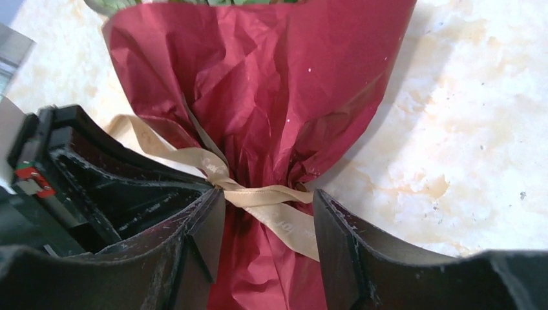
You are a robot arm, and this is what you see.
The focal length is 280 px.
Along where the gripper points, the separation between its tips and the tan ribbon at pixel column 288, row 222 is 8 millimeters.
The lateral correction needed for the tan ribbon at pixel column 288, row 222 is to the right.
